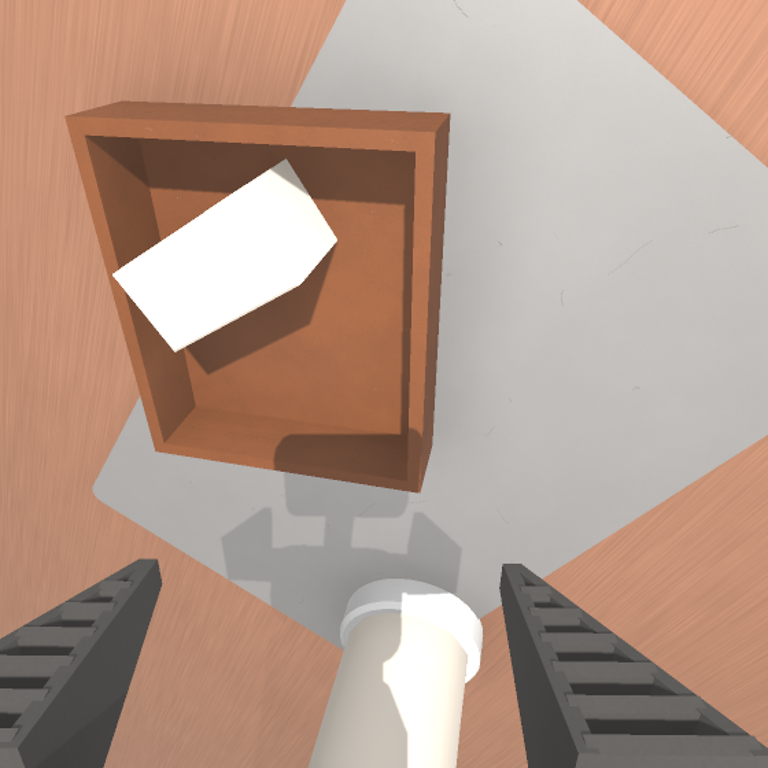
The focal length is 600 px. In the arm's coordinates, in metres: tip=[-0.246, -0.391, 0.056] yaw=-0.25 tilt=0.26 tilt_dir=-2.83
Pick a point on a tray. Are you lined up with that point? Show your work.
Tray: pixel (320, 336)
Going straight down, the gripper lands at: (423, 325)
Gap right in the picture ≈ -0.053 m
Gap up in the picture ≈ -0.031 m
Picture right, in the arm's axes = (cos(yaw), sin(yaw)) = (cos(-0.25), sin(-0.25)) = (0.969, -0.247)
Picture up, in the arm's axes = (-sin(yaw), cos(yaw)) = (0.247, 0.969)
Move = gap right * picture right + gap up * picture up = -0.053 * (0.969, -0.247) + (-0.031) * (0.247, 0.969) = (-0.059, -0.017) m
Target = tip + move = (-0.246, -0.391) + (-0.059, -0.017) = (-0.305, -0.408) m
Length of the move = sqrt((-0.059)^2 + (-0.017)^2) = 0.061 m
Lined up (within 0.02 m)? 0.061 >= 0.02, so no
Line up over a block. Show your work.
Block: pixel (229, 258)
Going straight down, the gripper lands at: (423, 325)
Gap right in the picture ≈ -0.069 m
Gap up in the picture ≈ 0.026 m
Picture right, in the arm's axes = (cos(yaw), sin(yaw)) = (cos(-0.25), sin(-0.25)) = (0.969, -0.247)
Picture up, in the arm's axes = (-sin(yaw), cos(yaw)) = (0.247, 0.969)
Move = gap right * picture right + gap up * picture up = -0.069 * (0.969, -0.247) + 0.026 * (0.247, 0.969) = (-0.060, 0.042) m
Target = tip + move = (-0.246, -0.391) + (-0.060, 0.042) = (-0.306, -0.349) m
Length of the move = sqrt((-0.060)^2 + 0.042^2) = 0.073 m
Lined up before moving (within 0.02 m)? 0.073 >= 0.02, so no
